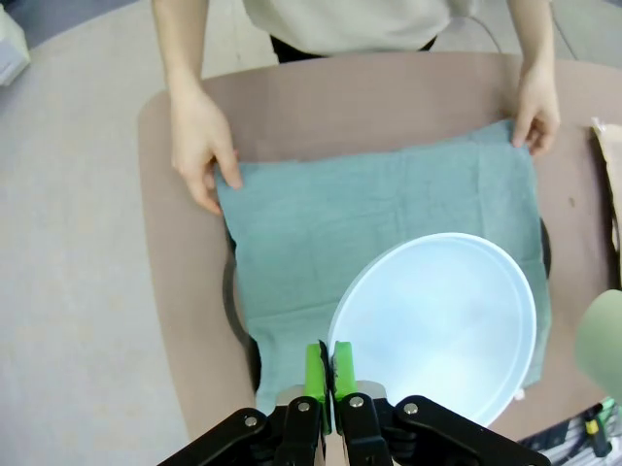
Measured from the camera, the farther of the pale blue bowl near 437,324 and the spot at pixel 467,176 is the spot at pixel 467,176.
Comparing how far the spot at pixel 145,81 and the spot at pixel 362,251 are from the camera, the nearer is the spot at pixel 362,251.
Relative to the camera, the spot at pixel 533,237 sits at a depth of 42.0 centimeters.
